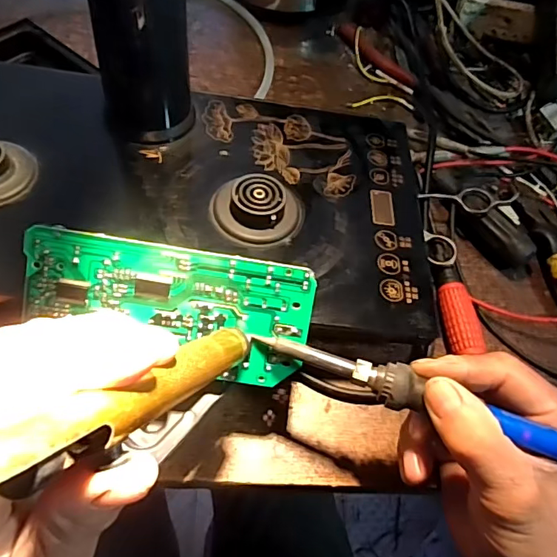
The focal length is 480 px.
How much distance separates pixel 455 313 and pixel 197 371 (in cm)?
20.5

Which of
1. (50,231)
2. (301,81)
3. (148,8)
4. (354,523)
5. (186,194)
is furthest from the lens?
(354,523)

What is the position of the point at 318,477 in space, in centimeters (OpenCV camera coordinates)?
(2.4, 11.7, 28.9)

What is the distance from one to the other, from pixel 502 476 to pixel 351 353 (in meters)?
0.135

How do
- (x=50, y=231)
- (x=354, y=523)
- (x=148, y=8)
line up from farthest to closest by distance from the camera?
(x=354, y=523) > (x=148, y=8) > (x=50, y=231)

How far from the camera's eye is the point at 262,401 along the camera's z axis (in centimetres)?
31.0

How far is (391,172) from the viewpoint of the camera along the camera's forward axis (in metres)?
0.364

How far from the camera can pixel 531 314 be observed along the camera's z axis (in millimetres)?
353

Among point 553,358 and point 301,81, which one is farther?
point 301,81

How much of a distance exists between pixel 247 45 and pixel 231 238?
279mm

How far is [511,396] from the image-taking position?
234 mm

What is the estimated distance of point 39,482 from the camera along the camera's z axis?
4.54 inches

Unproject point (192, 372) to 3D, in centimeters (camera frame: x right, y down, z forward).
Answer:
(-3.2, 3.5, 18.3)

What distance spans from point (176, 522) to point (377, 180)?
2.762 feet

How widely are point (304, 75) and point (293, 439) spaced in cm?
34.6

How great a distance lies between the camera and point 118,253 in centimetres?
25.5

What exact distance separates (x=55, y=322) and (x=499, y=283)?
12.36 inches

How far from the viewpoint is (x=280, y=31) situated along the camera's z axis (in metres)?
0.515

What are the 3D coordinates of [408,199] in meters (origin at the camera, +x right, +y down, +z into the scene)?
(0.096, -0.058, 0.352)

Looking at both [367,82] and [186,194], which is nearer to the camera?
[186,194]

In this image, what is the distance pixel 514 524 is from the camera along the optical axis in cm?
21.3

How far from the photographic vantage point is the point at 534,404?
231mm
